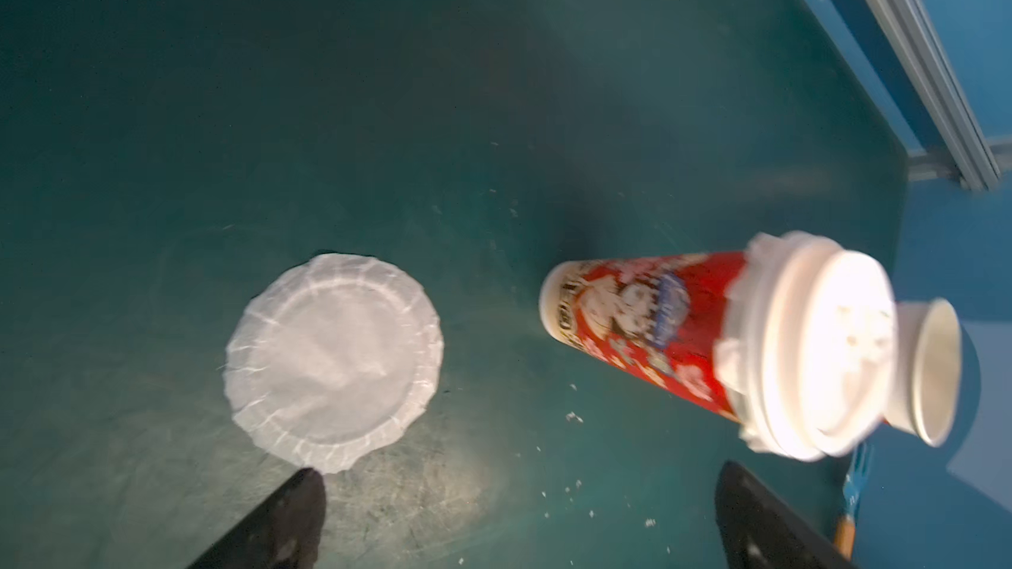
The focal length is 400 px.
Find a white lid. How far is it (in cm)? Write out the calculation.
Pixel: (334, 350)
Edge pixels: (270, 285), (399, 437)
Size in the image = sqrt((399 - 270)**2 + (437 - 285)**2) = 199 px
Physical size ~ 11.1 cm
Depth = focal length * physical size / size in the image = 400 * 11.1 / 199 = 22.3 cm
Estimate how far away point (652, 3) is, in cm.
35.1
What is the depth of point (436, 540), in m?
0.261
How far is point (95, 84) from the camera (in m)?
0.175
